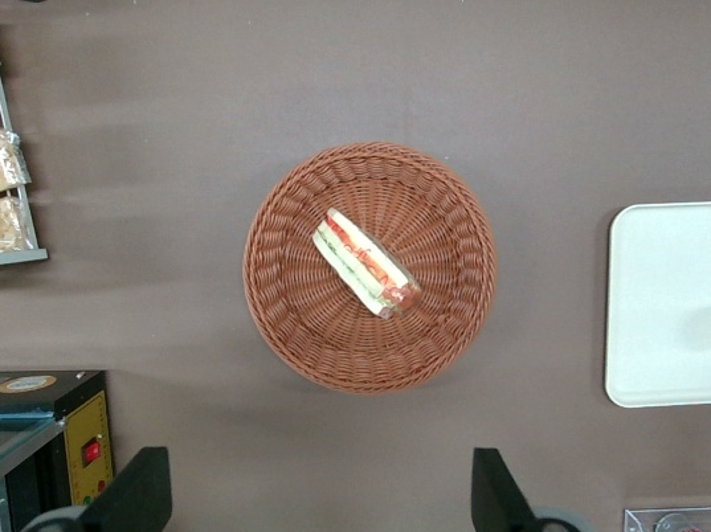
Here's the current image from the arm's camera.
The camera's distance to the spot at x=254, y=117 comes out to 60.4 cm.
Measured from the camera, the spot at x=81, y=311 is 62.7 cm away.
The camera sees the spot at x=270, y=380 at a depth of 63.8 cm.
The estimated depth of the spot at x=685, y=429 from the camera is 64.9 cm.
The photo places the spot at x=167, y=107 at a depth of 60.1 cm.
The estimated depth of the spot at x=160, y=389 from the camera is 63.9 cm.
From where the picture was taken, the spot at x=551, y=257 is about 62.5 cm away.
